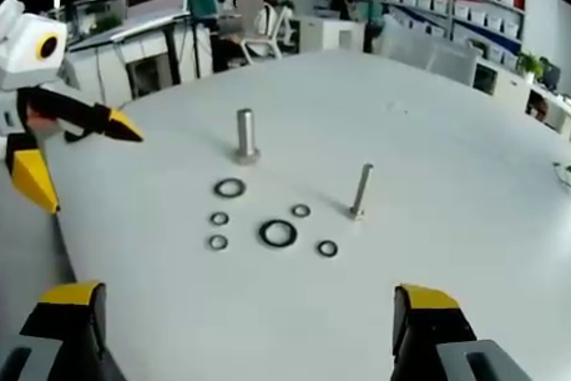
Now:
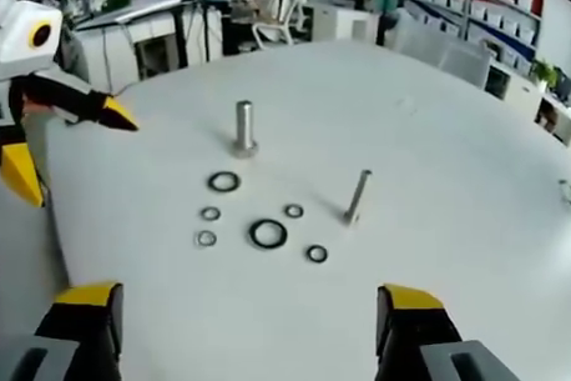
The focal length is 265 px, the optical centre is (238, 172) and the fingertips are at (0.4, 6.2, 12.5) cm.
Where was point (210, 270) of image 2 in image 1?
[221, 272]
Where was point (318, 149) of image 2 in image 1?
[318, 152]
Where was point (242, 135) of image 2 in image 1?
[244, 142]
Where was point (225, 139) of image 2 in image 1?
[227, 147]
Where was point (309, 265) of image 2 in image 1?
[320, 260]
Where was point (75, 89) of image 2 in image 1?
[80, 101]
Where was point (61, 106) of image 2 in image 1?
[66, 119]
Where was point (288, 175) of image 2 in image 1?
[291, 178]
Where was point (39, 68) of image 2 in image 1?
[44, 80]
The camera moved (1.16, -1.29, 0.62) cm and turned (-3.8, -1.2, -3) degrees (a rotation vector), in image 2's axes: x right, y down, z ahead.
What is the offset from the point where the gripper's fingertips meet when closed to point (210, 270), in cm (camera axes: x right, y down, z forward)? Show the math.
In image 1: (221, 272)
Lens distortion: small
With the camera's turn undone = (221, 272) rotated by (3.8, 1.2, 3) degrees = (222, 251)
Disparity in y = 251 - 270 = -19 px
Pixels from centre = 251 - 172 = 79 px
Depth = (focal length * move down - pixels from centre * move ahead) / disparity = (265 * (-1.29) - 79 * 0.62) / (-19) = (-341.85 - 48.98) / (-19) = -390.83 / (-19) = 20.6 cm
Right of the camera: about -2.3 cm
Down from the camera: about 8.0 cm
Offset = (right, down, depth) - fingertips = (-2.3, 8.0, 20.6) - (0.4, 6.2, 12.5) = (-2.7, 1.8, 8.1) cm
Between the fingers? no
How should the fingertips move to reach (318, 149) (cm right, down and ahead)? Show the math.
In image 1: (318, 152)
Lens distortion: too large to triangulate
Depth: about 32.8 cm
Right of the camera: about 10.2 cm
Down from the camera: about -3.0 cm
Offset = (right, down, depth) - fingertips = (10.2, -3.0, 32.8) - (0.4, 6.2, 12.5) = (9.8, -9.2, 20.3) cm
Between the fingers? no
